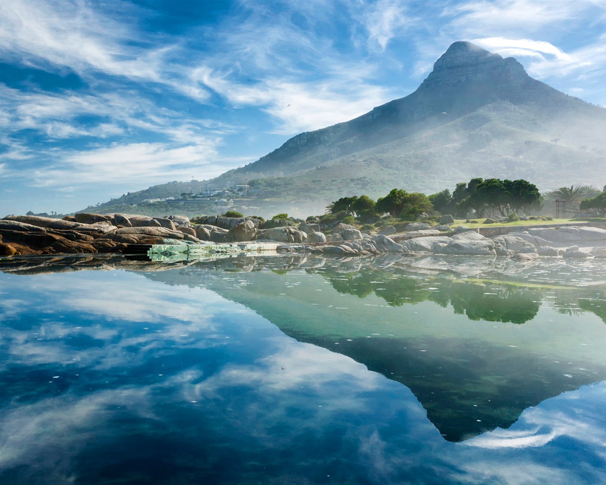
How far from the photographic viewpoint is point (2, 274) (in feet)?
57.8

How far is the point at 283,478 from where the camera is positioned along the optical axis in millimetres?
3859

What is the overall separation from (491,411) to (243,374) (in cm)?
322

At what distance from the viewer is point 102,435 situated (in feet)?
14.9

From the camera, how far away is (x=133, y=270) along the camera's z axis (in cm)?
2038

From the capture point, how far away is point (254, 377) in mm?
6277

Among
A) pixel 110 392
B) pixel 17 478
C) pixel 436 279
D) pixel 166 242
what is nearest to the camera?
pixel 17 478

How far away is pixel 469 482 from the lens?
3.87m

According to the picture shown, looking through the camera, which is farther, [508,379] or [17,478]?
[508,379]

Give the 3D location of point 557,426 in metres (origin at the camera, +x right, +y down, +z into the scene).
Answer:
(2.75, 1.98, 4.92)

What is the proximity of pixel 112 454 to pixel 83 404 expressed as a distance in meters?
1.34

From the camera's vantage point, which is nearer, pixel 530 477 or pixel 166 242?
pixel 530 477

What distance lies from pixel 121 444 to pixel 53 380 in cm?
236

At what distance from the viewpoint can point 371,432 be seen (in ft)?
15.3

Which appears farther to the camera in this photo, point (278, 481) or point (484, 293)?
point (484, 293)

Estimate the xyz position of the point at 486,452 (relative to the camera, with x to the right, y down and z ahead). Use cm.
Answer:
(177, 202, 439)

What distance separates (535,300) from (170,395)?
1160cm

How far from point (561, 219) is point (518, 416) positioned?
55.7m

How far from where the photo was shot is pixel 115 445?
4332 mm

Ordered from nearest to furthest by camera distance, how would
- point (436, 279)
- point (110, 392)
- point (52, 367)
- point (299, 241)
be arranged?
point (110, 392) < point (52, 367) < point (436, 279) < point (299, 241)

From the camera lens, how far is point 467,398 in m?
5.70

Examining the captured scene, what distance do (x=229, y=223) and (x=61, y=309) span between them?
4142 centimetres

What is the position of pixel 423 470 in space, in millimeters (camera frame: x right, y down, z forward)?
(1058, 2010, 4012)
